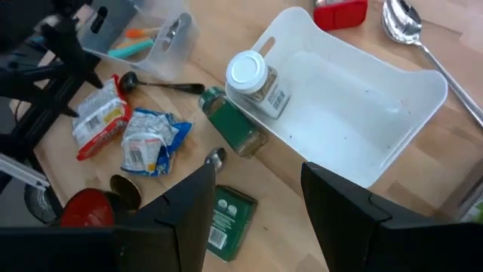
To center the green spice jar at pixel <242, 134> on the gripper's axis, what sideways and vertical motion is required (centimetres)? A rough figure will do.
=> 1 to the left, 6 down
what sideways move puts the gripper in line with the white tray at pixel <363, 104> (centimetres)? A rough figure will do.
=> 14 to the right
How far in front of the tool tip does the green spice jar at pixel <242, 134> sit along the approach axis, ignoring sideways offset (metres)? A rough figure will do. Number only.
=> 0.20
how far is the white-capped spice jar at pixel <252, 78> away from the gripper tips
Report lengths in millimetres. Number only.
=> 165
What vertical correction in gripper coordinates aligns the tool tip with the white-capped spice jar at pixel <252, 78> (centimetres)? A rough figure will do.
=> 2 up
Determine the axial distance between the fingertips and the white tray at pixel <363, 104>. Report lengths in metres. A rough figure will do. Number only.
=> 0.21
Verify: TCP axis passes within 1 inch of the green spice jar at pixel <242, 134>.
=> No.
